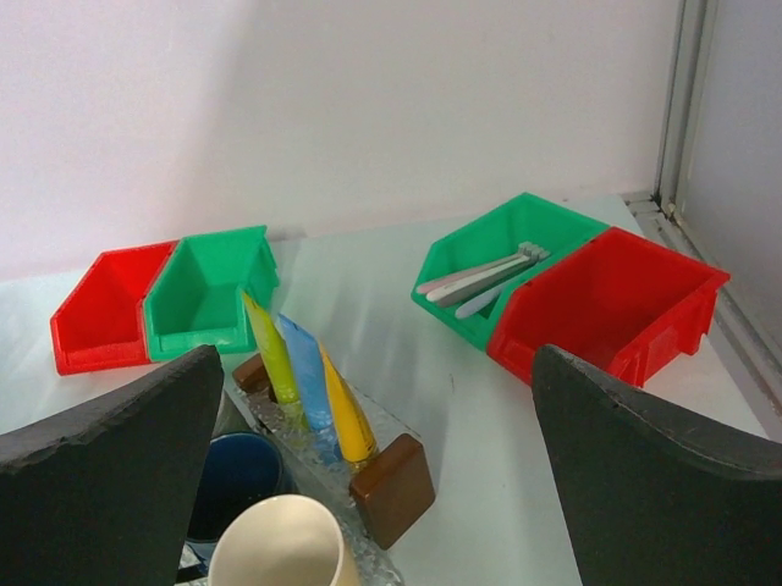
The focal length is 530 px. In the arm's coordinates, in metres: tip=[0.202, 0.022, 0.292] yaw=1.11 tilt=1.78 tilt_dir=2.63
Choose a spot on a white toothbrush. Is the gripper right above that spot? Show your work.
White toothbrush: at (452, 277)
Where the gripper would land: below the image
Error right in the image ≈ 0.026 m
Error up in the image ≈ 0.342 m
Image right, in the arm's axes = (cos(yaw), sin(yaw)) = (cos(1.11), sin(1.11)) = (0.445, 0.896)
Image up, in the arm's axes = (-sin(yaw), cos(yaw)) = (-0.896, 0.445)
Move = error right · image right + error up · image up = 0.026 · (0.445, 0.896) + 0.342 · (-0.896, 0.445) = (-0.295, 0.175) m
Target = tip + move = (0.202, 0.022) + (-0.295, 0.175) = (-0.093, 0.197) m
Distance to move = √((-0.295)² + 0.175²) = 0.343 m
Lined up (within 0.02 m)? 0.343 ≥ 0.02, so no
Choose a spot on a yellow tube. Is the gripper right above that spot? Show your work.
Yellow tube: at (358, 446)
Where the gripper would land: below the image
Error right in the image ≈ -0.060 m
Error up in the image ≈ 0.121 m
Image right, in the arm's axes = (cos(yaw), sin(yaw)) = (cos(1.11), sin(1.11)) = (0.445, 0.896)
Image up, in the arm's axes = (-sin(yaw), cos(yaw)) = (-0.896, 0.445)
Move = error right · image right + error up · image up = -0.060 · (0.445, 0.896) + 0.121 · (-0.896, 0.445) = (-0.135, 0.000) m
Target = tip + move = (0.202, 0.022) + (-0.135, 0.000) = (0.067, 0.022) m
Distance to move = √((-0.135)² + 0.000²) = 0.135 m
Lined up (within 0.02 m)? 0.135 ≥ 0.02, so no
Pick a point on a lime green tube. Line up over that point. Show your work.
Lime green tube: at (265, 332)
Where the gripper would land: below the image
Error right in the image ≈ -0.122 m
Error up in the image ≈ 0.194 m
Image right, in the arm's axes = (cos(yaw), sin(yaw)) = (cos(1.11), sin(1.11)) = (0.445, 0.896)
Image up, in the arm's axes = (-sin(yaw), cos(yaw)) = (-0.896, 0.445)
Move = error right · image right + error up · image up = -0.122 · (0.445, 0.896) + 0.194 · (-0.896, 0.445) = (-0.228, -0.023) m
Target = tip + move = (0.202, 0.022) + (-0.228, -0.023) = (-0.026, -0.001) m
Distance to move = √((-0.228)² + (-0.023)²) = 0.229 m
Lined up before moving (within 0.02 m)? 0.229 ≥ 0.02, so no
